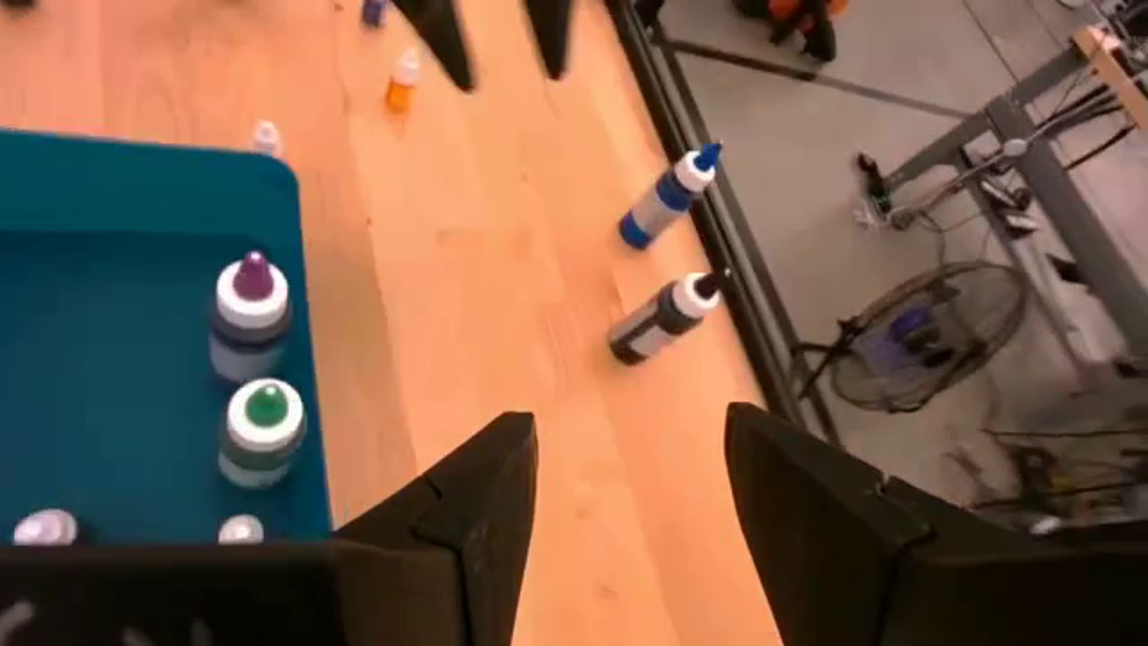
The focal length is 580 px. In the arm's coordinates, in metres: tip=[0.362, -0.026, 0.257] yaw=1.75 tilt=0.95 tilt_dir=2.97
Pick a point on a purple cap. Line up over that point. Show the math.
Purple cap: at (253, 284)
Going straight down, the gripper lands at: (392, 571)
Offset right in the image ≈ -0.091 m
Offset up in the image ≈ 0.099 m
Image right, in the arm's axes = (cos(yaw), sin(yaw)) = (cos(1.75), sin(1.75)) = (-0.178, 0.984)
Image up, in the arm's axes = (-sin(yaw), cos(yaw)) = (-0.984, -0.178)
Move = offset right × image right + offset up × image up = -0.091 × (-0.178, 0.984) + 0.099 × (-0.984, -0.178) = (-0.081, -0.107) m
Target = tip + move = (0.362, -0.026) + (-0.081, -0.107) = (0.281, -0.133) m
Distance to move = √((-0.081)² + (-0.107)²) = 0.134 m
Lined up before the move (within 0.02 m)? 0.134 ≥ 0.02, so no
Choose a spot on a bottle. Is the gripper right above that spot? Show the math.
Bottle: at (664, 205)
Going straight down, the gripper lands at: (392, 571)
Offset right in the image ≈ 0.161 m
Offset up in the image ≈ 0.271 m
Image right, in the arm's axes = (cos(yaw), sin(yaw)) = (cos(1.75), sin(1.75)) = (-0.178, 0.984)
Image up, in the arm's axes = (-sin(yaw), cos(yaw)) = (-0.984, -0.178)
Move = offset right × image right + offset up × image up = 0.161 × (-0.178, 0.984) + 0.271 × (-0.984, -0.178) = (-0.295, 0.110) m
Target = tip + move = (0.362, -0.026) + (-0.295, 0.110) = (0.067, 0.084) m
Distance to move = √((-0.295)² + 0.110²) = 0.315 m
Lined up (within 0.02 m)? 0.315 ≥ 0.02, so no
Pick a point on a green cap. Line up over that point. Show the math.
Green cap: at (264, 410)
Going straight down, the gripper lands at: (392, 571)
Offset right in the image ≈ -0.074 m
Offset up in the image ≈ 0.046 m
Image right, in the arm's axes = (cos(yaw), sin(yaw)) = (cos(1.75), sin(1.75)) = (-0.178, 0.984)
Image up, in the arm's axes = (-sin(yaw), cos(yaw)) = (-0.984, -0.178)
Move = offset right × image right + offset up × image up = -0.074 × (-0.178, 0.984) + 0.046 × (-0.984, -0.178) = (-0.032, -0.081) m
Target = tip + move = (0.362, -0.026) + (-0.032, -0.081) = (0.330, -0.107) m
Distance to move = √((-0.032)² + (-0.081)²) = 0.087 m
Lined up before the move (within 0.02 m)? 0.087 ≥ 0.02, so no
